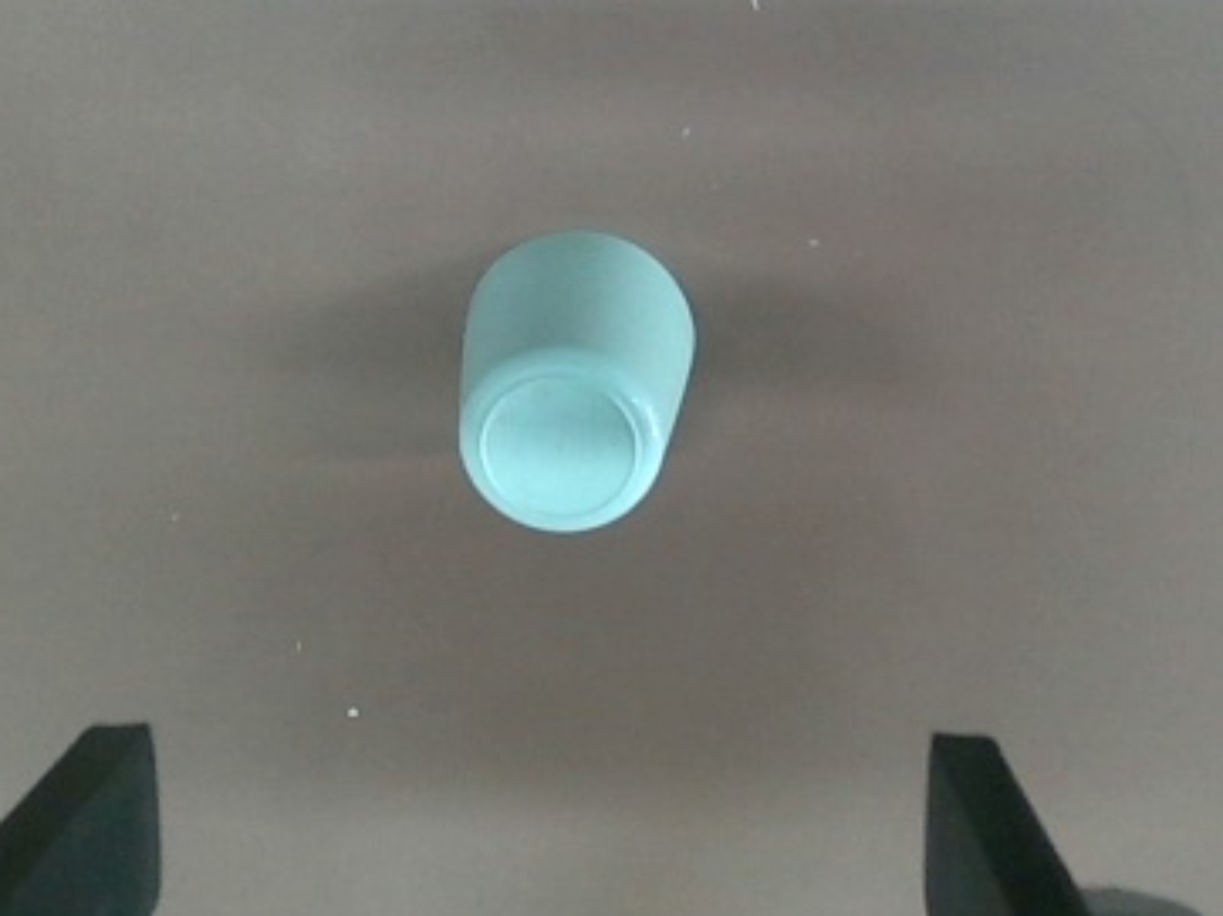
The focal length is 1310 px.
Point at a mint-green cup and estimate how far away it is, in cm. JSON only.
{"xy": [579, 336], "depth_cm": 36.6}
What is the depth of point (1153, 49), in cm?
40.3
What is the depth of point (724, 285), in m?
0.432
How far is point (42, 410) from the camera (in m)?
0.452
